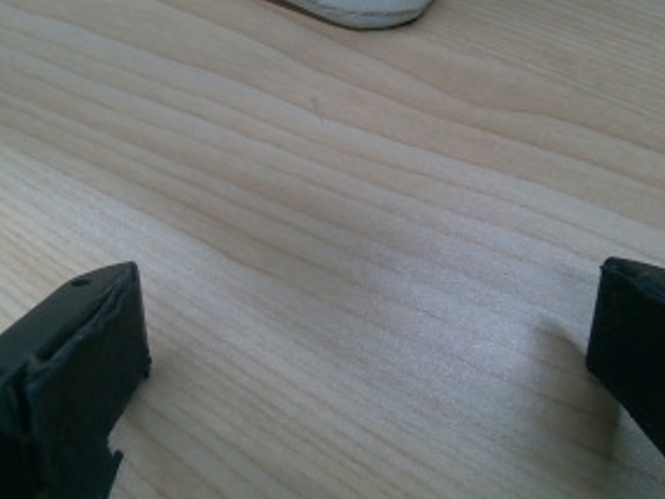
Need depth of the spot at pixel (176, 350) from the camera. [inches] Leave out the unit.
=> 4.0
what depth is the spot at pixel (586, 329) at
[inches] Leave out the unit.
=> 4.1
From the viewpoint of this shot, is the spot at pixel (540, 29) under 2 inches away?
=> no
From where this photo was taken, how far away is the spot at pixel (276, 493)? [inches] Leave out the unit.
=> 3.5
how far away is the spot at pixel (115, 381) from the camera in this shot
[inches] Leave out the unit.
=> 2.9
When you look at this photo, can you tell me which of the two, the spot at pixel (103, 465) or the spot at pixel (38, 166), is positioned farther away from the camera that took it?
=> spot at pixel (38, 166)
